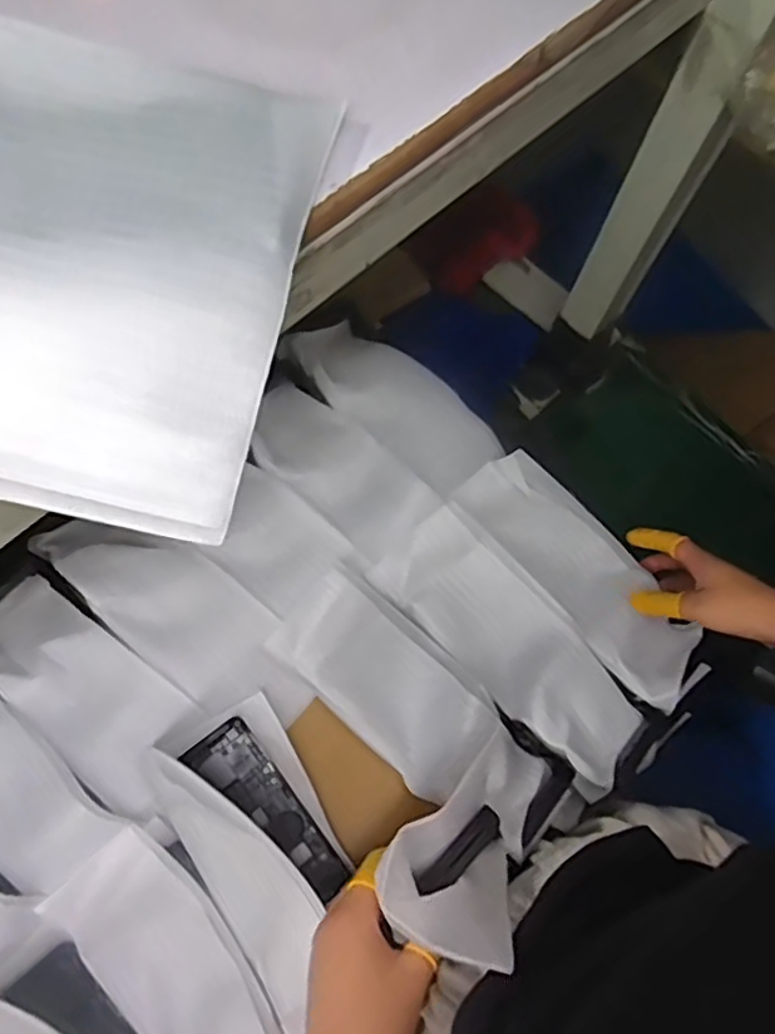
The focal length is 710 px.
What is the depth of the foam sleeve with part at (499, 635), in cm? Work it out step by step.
Opposite edges: (409, 538), (620, 752)
Actual span ~ 23.9 cm
Apparent span = sqrt((620 - 409)**2 + (752 - 538)**2) = 301 px
Depth = focal length * actual span / apparent span = 710 * 23.9 / 301 = 56.4 cm
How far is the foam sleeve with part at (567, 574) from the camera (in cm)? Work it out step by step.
Opposite edges: (481, 468), (682, 688)
Actual span ~ 24.8 cm
Apparent span = sqrt((682 - 481)**2 + (688 - 468)**2) = 298 px
Depth = focal length * actual span / apparent span = 710 * 24.8 / 298 = 59.1 cm
